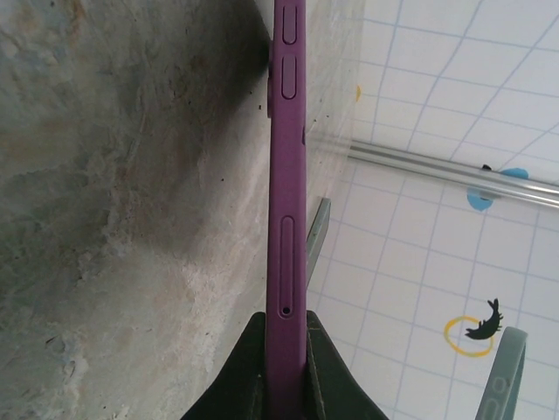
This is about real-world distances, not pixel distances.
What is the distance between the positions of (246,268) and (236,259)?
0.024 m

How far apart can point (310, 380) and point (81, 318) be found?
0.184ft

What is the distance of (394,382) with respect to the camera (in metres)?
0.598

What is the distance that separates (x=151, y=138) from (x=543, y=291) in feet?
2.418

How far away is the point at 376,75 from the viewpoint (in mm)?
502

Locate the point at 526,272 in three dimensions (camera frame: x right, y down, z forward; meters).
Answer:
(0.449, 0.110, 0.614)

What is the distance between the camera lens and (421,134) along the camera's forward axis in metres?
0.607

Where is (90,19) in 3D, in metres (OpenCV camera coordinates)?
(-0.035, -0.035, 0.063)

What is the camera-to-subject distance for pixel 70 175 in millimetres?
67

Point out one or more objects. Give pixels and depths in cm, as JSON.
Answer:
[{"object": "phone", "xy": [286, 175], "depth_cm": 7.7}]

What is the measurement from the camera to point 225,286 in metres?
0.176

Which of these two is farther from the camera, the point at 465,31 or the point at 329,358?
the point at 465,31

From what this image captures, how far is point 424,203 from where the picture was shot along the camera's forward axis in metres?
0.675

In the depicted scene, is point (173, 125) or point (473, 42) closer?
point (173, 125)

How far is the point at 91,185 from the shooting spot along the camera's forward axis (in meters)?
0.073

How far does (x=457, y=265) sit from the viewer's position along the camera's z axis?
0.635 metres

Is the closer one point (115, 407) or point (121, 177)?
point (121, 177)

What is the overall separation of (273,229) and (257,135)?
9.4cm
